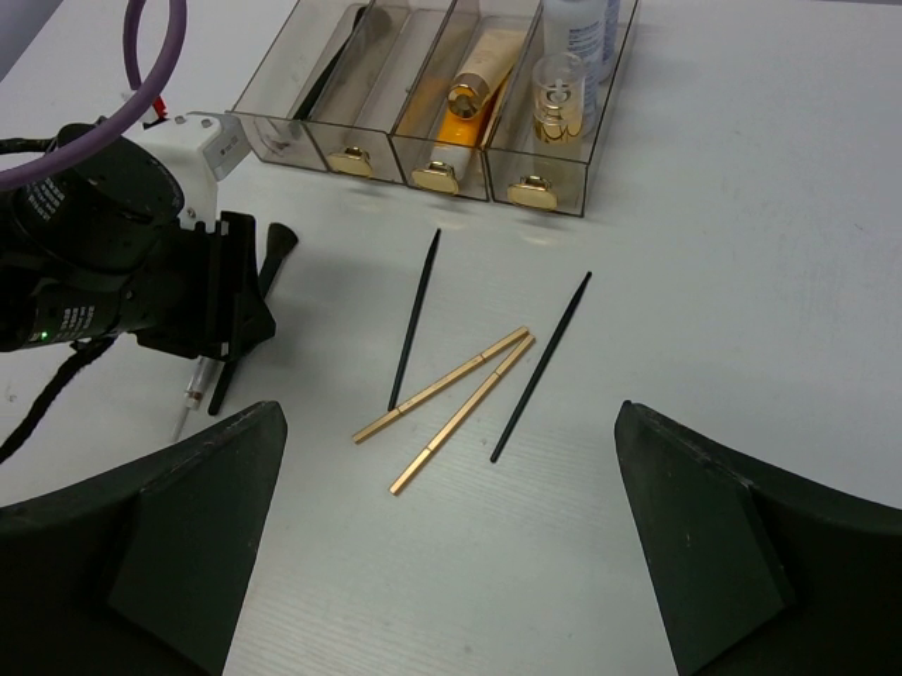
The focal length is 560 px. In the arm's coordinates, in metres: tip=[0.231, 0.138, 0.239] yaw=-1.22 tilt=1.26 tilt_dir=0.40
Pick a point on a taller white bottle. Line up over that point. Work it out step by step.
Taller white bottle: pixel (578, 27)
Where the gripper would land: (511, 509)
Gap right in the picture ~ 0.070 m
Gap up in the picture ~ 0.307 m
Picture right, in the arm's axes = (cos(yaw), sin(yaw)) = (cos(-1.22), sin(-1.22)) = (0.344, -0.939)
Picture up, in the arm's axes = (-sin(yaw), cos(yaw)) = (0.939, 0.344)
Move = gap right * picture right + gap up * picture up = 0.070 * (0.344, -0.939) + 0.307 * (0.939, 0.344) = (0.312, 0.040) m
Target = tip + move = (0.231, 0.138) + (0.312, 0.040) = (0.543, 0.178) m
Length of the move = sqrt(0.312**2 + 0.040**2) = 0.315 m
Lined up before the move (within 0.02 m)? 0.315 >= 0.02, so no
